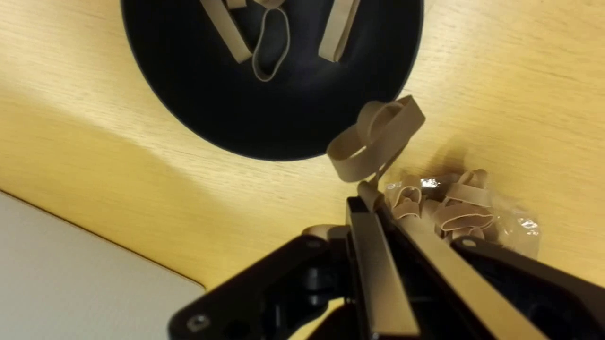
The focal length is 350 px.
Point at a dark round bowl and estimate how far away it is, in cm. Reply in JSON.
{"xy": [274, 121], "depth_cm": 26.7}
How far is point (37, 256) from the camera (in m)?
0.349
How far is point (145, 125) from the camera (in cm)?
31.7
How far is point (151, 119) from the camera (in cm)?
31.3
